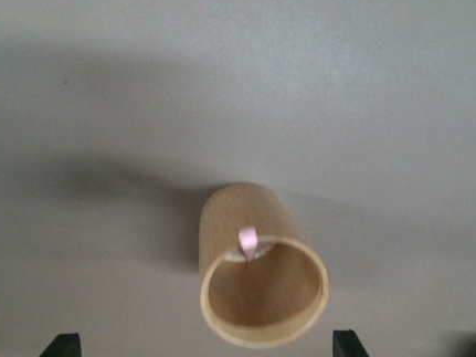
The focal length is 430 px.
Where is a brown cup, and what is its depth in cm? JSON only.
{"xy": [279, 290], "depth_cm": 33.4}
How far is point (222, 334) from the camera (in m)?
0.28
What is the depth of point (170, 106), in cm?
35.3
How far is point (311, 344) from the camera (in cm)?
42.8
